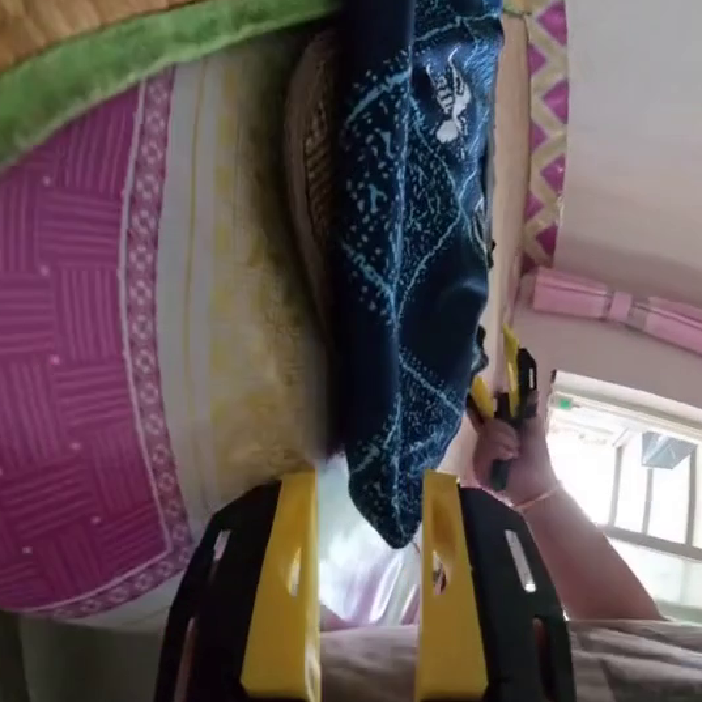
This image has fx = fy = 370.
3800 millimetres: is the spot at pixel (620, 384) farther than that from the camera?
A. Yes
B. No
B
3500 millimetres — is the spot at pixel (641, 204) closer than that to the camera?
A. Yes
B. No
A
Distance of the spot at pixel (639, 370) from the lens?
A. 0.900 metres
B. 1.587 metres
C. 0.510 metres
B
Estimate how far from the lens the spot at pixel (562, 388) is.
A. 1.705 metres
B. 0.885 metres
A
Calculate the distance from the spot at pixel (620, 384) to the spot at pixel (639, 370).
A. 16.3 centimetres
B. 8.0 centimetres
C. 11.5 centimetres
A
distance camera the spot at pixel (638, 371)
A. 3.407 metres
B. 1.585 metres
B
